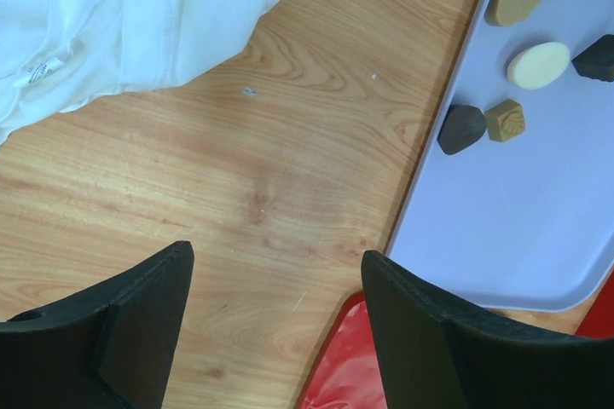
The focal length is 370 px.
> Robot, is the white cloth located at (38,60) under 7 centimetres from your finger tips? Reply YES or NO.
NO
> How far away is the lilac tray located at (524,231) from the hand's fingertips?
10.6 inches
